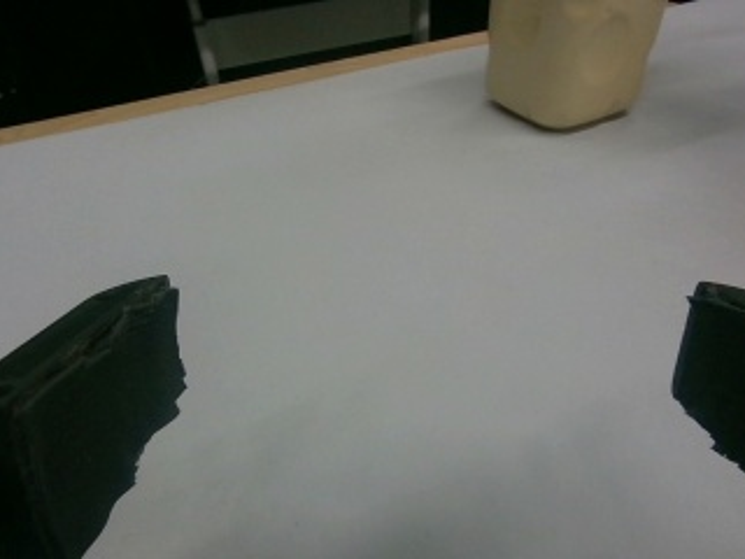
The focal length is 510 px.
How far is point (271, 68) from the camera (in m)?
1.690
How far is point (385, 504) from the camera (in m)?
0.149
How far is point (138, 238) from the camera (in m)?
0.258
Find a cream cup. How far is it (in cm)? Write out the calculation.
Position in the image: (573, 59)
Endpoints: (487, 65), (646, 65)
Size in pixels = 646 - 487 = 159 px
True size ~ 9.8 cm
Depth = focal length * true size / size in pixels = 510 * 9.8 / 159 = 31.4 cm
